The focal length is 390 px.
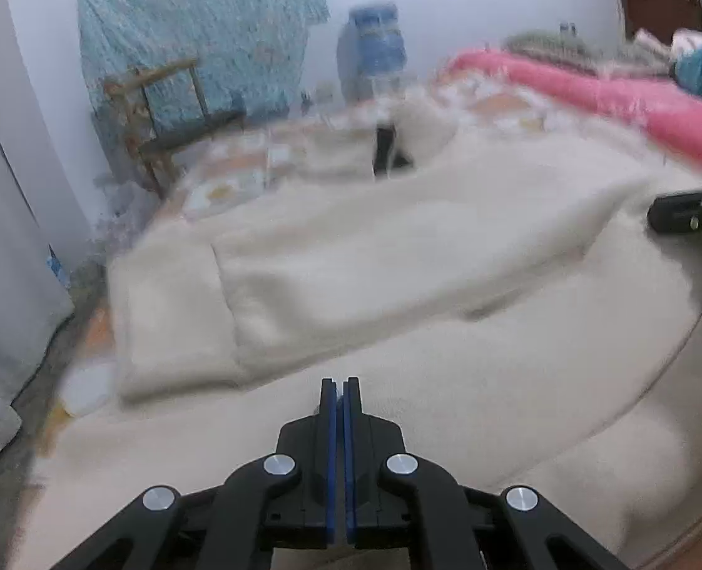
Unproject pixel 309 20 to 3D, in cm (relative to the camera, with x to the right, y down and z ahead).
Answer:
(-20.6, -138.3, 165.4)

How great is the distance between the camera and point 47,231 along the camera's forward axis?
1357 millimetres

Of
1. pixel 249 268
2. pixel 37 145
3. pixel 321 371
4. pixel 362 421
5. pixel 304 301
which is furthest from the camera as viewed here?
pixel 37 145

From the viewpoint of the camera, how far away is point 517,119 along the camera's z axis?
458mm

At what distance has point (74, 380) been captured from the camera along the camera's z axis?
0.720ft

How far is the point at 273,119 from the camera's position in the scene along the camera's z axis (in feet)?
6.17

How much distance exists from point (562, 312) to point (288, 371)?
131 mm

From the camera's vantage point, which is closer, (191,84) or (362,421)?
(362,421)

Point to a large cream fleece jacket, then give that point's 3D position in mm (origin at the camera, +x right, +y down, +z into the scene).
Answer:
[399, 247], at (28, -21, 217)

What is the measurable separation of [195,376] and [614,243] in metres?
0.24

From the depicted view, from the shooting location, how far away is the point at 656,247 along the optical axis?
0.564 feet

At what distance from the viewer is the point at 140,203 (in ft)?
4.96

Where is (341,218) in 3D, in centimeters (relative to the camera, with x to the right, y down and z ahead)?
(-0.6, -4.2, 24.2)

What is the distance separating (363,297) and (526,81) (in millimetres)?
611

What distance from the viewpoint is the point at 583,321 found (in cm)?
15.3

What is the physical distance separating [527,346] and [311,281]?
11.1cm

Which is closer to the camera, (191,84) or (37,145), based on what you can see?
(37,145)

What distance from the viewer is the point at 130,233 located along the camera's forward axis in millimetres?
1400
